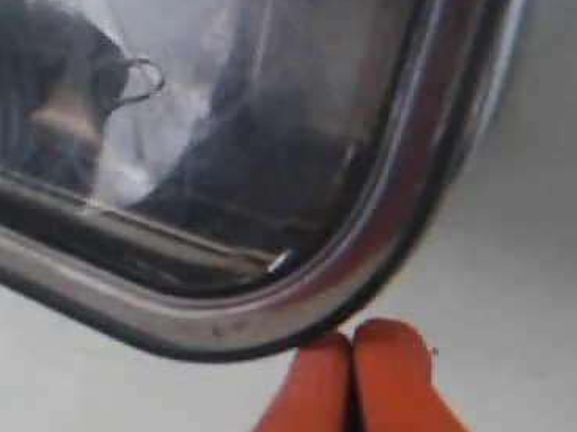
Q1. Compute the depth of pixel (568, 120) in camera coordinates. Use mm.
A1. 164

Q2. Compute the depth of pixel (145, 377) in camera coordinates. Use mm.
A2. 233

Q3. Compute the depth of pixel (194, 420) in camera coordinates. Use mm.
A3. 226

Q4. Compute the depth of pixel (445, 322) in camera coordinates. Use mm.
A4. 184

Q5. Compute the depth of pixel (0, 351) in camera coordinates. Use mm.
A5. 262

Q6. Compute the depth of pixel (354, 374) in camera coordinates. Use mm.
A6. 101

